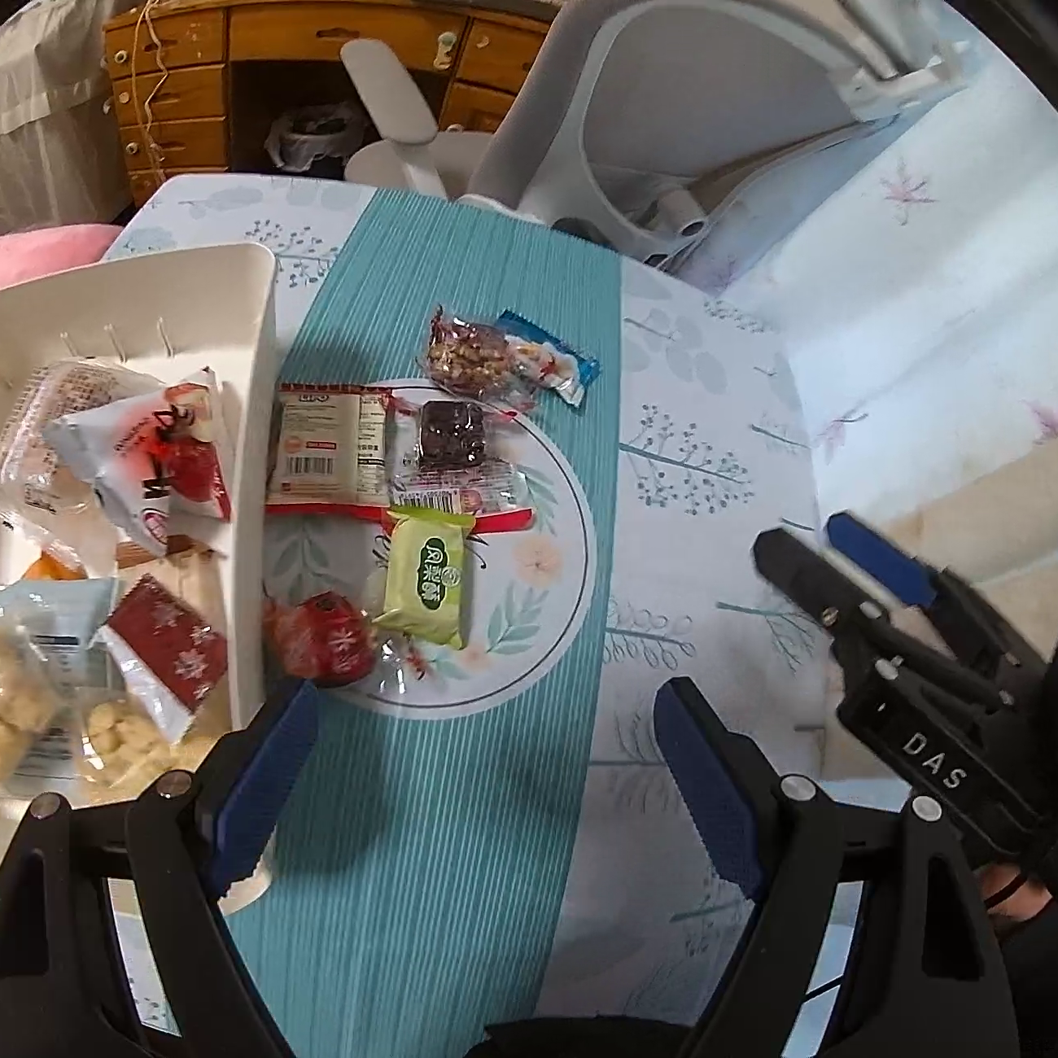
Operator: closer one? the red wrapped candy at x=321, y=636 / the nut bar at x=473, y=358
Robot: The red wrapped candy.
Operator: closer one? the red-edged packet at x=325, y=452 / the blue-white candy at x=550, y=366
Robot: The red-edged packet.
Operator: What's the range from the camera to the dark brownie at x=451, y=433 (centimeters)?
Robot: About 28.6cm.
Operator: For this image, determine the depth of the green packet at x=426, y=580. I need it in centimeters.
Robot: About 25.9cm.
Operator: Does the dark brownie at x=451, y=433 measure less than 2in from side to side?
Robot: Yes.
